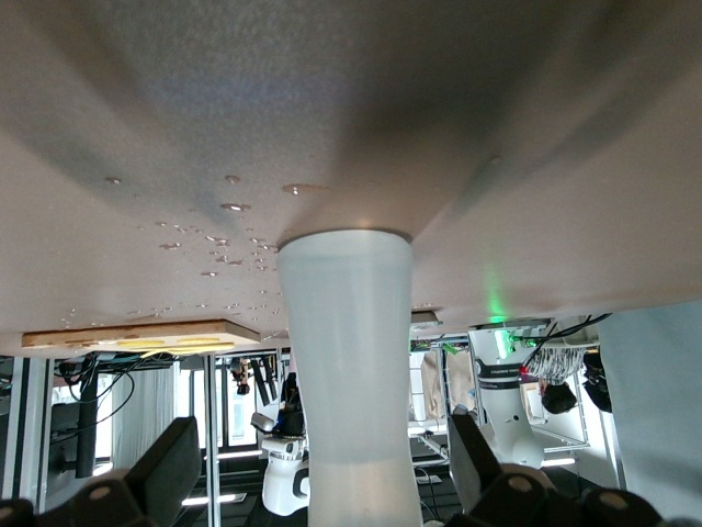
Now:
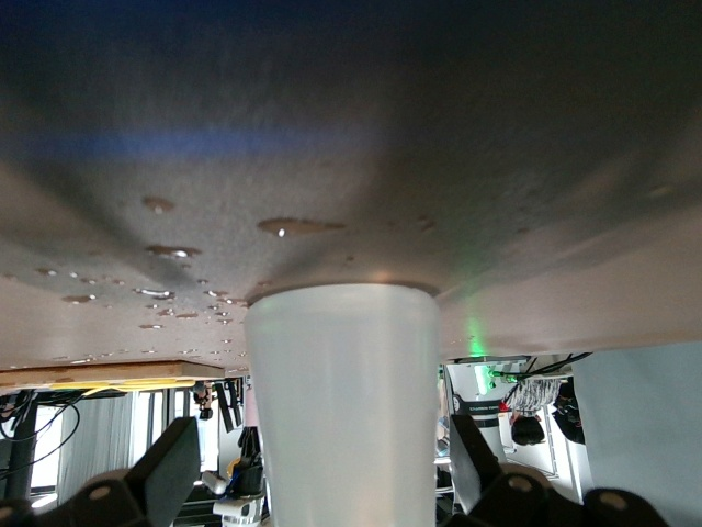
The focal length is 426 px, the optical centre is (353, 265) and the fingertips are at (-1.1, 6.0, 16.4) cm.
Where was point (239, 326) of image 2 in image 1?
[273, 274]
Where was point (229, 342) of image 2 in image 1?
[265, 293]
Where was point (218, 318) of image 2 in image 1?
[257, 265]
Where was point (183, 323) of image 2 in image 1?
[232, 270]
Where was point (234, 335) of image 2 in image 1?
[268, 284]
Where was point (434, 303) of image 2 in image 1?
[409, 248]
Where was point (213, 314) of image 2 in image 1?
[254, 261]
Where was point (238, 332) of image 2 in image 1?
[272, 280]
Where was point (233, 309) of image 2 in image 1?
[268, 255]
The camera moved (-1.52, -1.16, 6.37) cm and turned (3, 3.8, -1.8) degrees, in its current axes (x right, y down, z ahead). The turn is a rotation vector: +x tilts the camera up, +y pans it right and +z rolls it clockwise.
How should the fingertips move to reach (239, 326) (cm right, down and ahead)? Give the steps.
Same point in image 1: (273, 274)
Lens distortion: small
Without the rotation = (273, 274) rotated by (-3, -3.8, 1.8) degrees = (243, 294)
Shift in y = 294 − 326 = -32 px
Pixels from centre = 294 − 265 = 29 px
Depth = (focal length × move down − pixels from centre × move ahead) / shift = (426 × (-1.16) − 29 × 6.37) / (-32) = (-494.16 − 184.73) / (-32) = -678.89 / (-32) = 21.2 cm
Right of the camera = (x − centre x) × depth / focal length = (239 − 353) × 21.2 / 426 = -5.7 cm
Down from the camera = (y − centre y) × depth / focal length = (326 − 265) × 21.2 / 426 = 3.0 cm
From the fingertips = (right, down, depth) − fingertips = (-5.7, 3.0, 21.2) − (-1.1, 6.0, 16.4) = (-4.6, -3.0, 4.8) cm
Would closing now pinch that exact spot? no
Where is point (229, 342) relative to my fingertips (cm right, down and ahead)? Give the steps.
Same point in image 1: (265, 293)
Lens distortion: small
Without the rotation = (265, 293) rotated by (-3, -3.8, 1.8) degrees = (233, 313)
Shift in y = 313 − 342 = -29 px
Pixels from centre = 313 − 265 = 48 px
Depth = (focal length × move down − pixels from centre × move ahead) / shift = (426 × (-1.16) − 48 × 6.37) / (-29) = (-494.16 − 305.76) / (-29) = -799.92 / (-29) = 27.6 cm
Right of the camera = (x − centre x) × depth / focal length = (229 − 353) × 27.6 / 426 = -8.0 cm
Down from the camera = (y − centre y) × depth / focal length = (342 − 265) × 27.6 / 426 = 5.0 cm
From the fingertips = (right, down, depth) − fingertips = (-8.0, 5.0, 27.6) − (-1.1, 6.0, 16.4) = (-6.9, -1.0, 11.2) cm
Would closing now pinch that exact spot? no
